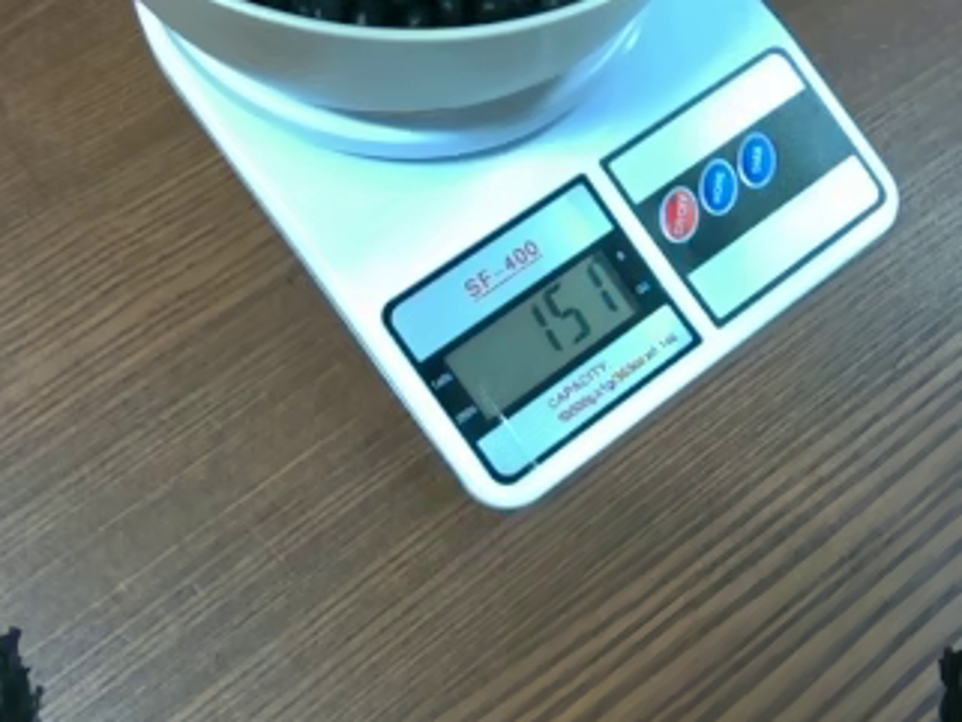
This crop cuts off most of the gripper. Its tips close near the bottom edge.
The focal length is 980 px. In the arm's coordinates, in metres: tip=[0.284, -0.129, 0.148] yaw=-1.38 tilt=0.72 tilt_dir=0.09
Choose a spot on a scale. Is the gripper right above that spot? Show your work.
Scale: pixel (552, 331)
Where the gripper would land: (452, 647)
Error right in the picture ≈ 0.023 m
Error up in the picture ≈ 0.079 m
Picture right, in the arm's axes = (cos(yaw), sin(yaw)) = (cos(-1.38), sin(-1.38)) = (0.190, -0.982)
Picture up, in the arm's axes = (-sin(yaw), cos(yaw)) = (0.982, 0.190)
Move = error right × picture right + error up × picture up = 0.023 × (0.190, -0.982) + 0.079 × (0.982, 0.190) = (0.082, -0.008) m
Goal = tip + move = (0.284, -0.129) + (0.082, -0.008) = (0.366, -0.137) m
Distance to move = √(0.082² + (-0.008)²) = 0.082 m
Lined up (within 0.02 m)? 0.082 ≥ 0.02, so no
